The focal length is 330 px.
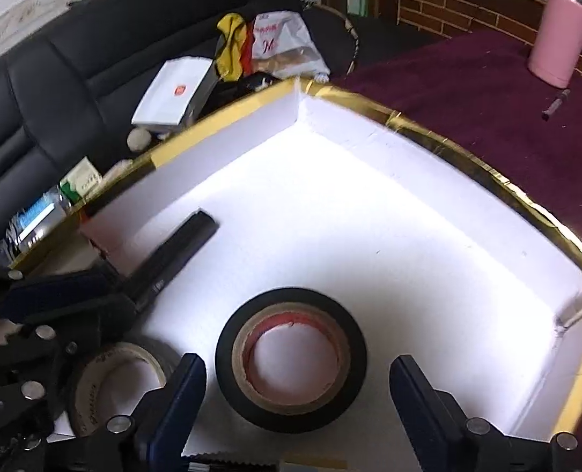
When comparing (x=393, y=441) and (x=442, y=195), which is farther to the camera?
(x=442, y=195)

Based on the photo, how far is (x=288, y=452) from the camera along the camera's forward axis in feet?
0.367

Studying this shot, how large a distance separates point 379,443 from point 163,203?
171 millimetres

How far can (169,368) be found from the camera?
0.427 feet

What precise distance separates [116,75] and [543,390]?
104.0cm

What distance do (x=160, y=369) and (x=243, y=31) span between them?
105.3 centimetres

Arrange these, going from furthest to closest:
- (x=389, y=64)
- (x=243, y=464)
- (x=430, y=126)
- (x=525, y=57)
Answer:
1. (x=525, y=57)
2. (x=389, y=64)
3. (x=430, y=126)
4. (x=243, y=464)

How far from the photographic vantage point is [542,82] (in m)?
0.311

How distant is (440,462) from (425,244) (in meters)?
0.121

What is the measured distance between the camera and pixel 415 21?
0.966 meters

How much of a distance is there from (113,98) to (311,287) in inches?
35.31

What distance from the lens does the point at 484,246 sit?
0.159 metres

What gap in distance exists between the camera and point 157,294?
156mm

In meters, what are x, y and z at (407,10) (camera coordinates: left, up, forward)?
(-0.420, 0.857, 0.961)

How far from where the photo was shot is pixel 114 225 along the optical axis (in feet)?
0.552

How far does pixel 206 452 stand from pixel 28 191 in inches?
35.20

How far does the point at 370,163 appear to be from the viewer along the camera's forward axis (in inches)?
7.60

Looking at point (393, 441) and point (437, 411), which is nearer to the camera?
point (437, 411)

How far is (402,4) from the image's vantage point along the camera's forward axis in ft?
3.142

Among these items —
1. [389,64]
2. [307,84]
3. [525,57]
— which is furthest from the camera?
[525,57]

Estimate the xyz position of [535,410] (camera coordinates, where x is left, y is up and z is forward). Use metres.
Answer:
(-0.112, -0.075, 0.102)

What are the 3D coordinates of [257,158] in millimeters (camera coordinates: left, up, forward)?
(22, 50, 208)

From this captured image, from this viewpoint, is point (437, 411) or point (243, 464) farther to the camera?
point (243, 464)
